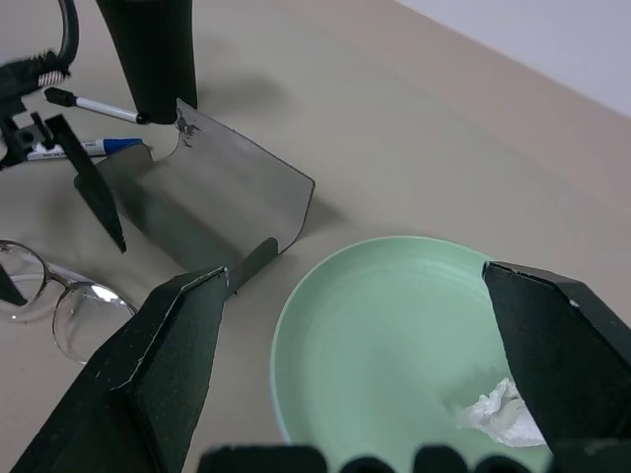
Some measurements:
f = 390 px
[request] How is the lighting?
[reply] Dim and soft, with faint shadows.
[request] Let me know the depth of point x=145, y=317. [cm]
[reply] 7.0
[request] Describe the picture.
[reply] Dark gripper jaws are over a pale table with a green plate holding a crumpled white piece of material, a grey scoop-like metal object, glasses, two markers and a black container.
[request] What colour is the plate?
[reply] The plate is light green.
[request] how much farther is the spot at x=212, y=212 compared to the green plate at x=384, y=324
[cm]
[reply] 4.7
[request] what is distance of point x=381, y=198 to the camera
[cm]
[reply] 32.5
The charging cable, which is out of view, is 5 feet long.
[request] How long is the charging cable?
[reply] The charging cable is 5 feet long.
[request] depth from camera for point x=294, y=316
[cm]
[reply] 24.1
